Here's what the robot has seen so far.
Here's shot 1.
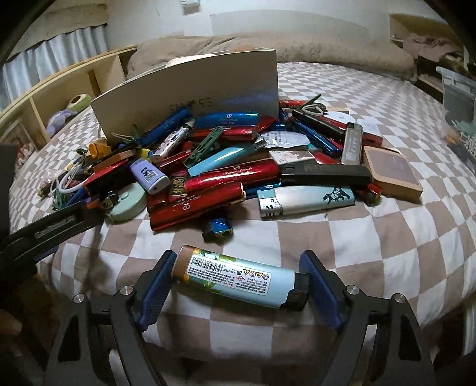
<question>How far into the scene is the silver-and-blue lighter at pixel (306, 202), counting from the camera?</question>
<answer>13.3 centimetres</answer>
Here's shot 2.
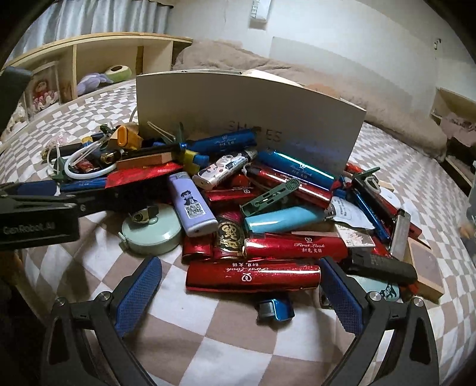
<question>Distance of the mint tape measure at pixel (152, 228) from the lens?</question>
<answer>12.1 centimetres</answer>
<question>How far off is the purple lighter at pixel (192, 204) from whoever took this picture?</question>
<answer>13.5 centimetres</answer>
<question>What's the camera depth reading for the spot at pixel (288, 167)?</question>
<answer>17.2 centimetres</answer>
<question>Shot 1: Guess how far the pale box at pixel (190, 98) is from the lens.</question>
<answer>21.3 centimetres</answer>
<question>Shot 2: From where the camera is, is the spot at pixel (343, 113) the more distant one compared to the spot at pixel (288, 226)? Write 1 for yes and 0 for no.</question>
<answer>1</answer>
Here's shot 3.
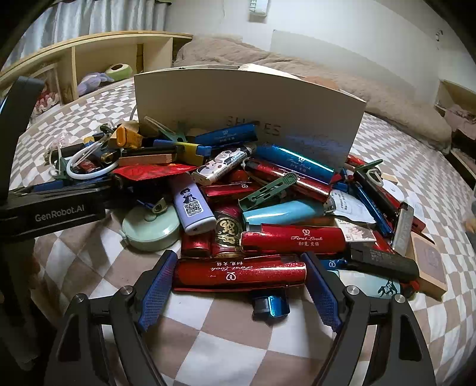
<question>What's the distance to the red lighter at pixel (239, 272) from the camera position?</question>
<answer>10.3 centimetres</answer>
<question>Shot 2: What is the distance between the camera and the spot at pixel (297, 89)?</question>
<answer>15.9 centimetres</answer>
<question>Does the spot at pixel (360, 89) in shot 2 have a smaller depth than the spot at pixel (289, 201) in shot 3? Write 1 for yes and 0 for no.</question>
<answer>0</answer>
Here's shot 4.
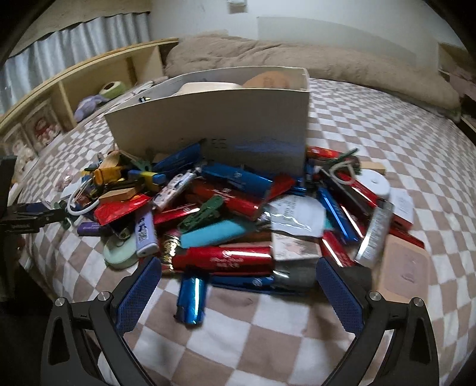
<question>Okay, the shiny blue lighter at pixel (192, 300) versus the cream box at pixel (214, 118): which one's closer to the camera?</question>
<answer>the shiny blue lighter</answer>
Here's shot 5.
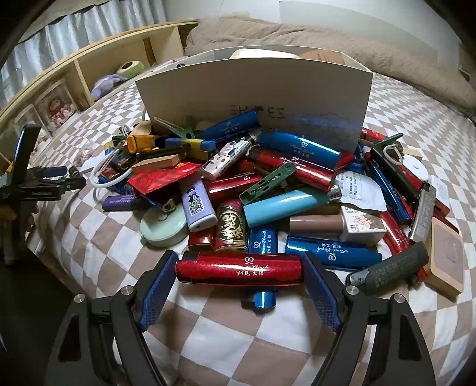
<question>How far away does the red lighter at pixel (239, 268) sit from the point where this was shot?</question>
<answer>10.5 centimetres</answer>
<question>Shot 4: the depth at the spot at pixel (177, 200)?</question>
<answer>19.8 centimetres</answer>
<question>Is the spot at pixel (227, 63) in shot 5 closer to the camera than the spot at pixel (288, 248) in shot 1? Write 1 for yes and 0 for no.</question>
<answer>0</answer>
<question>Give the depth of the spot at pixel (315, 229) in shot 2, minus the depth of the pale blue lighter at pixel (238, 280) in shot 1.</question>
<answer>5.6 centimetres</answer>
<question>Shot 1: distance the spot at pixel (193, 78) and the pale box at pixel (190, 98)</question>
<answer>2.9 centimetres</answer>
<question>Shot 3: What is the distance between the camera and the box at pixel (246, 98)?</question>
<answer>18.0 centimetres</answer>
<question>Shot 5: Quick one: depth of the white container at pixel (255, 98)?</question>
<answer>17.5 centimetres</answer>
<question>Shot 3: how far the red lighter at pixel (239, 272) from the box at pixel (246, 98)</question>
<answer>17.5 centimetres</answer>
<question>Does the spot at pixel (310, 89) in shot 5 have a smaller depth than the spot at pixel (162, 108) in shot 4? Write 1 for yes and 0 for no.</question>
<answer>1</answer>
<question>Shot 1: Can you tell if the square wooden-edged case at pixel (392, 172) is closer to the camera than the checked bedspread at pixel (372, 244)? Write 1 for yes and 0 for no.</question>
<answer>0</answer>
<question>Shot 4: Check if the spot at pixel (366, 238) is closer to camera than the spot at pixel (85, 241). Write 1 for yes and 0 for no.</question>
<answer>1</answer>
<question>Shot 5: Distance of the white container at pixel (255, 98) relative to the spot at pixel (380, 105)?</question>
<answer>39.3 centimetres</answer>
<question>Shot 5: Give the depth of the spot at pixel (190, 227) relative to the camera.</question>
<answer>13.5 centimetres</answer>
